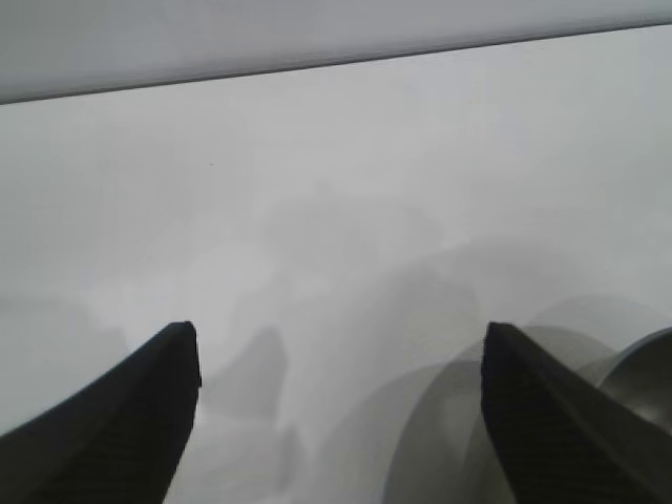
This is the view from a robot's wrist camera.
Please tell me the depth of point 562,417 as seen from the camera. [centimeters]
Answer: Roughly 9 cm.
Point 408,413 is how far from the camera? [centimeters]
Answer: It's 28 cm away.
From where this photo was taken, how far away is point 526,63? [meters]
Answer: Depth: 0.39 m.
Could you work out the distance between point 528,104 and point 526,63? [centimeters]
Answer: Estimated: 3 cm.
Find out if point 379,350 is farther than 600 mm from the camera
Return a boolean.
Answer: False
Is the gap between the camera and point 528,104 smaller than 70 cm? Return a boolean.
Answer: True
